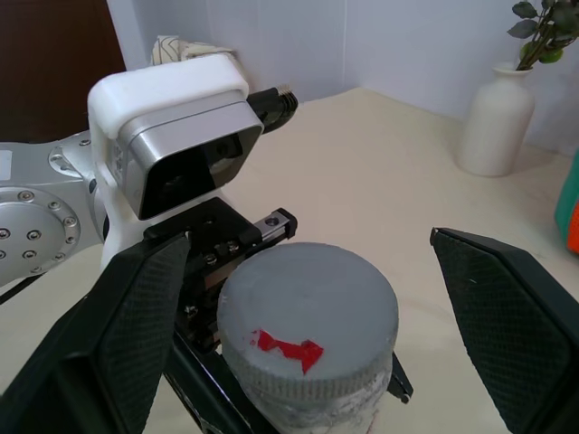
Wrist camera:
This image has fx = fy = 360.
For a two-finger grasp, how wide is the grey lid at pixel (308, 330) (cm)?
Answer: 4.6
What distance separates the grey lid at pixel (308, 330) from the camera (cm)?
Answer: 8.7
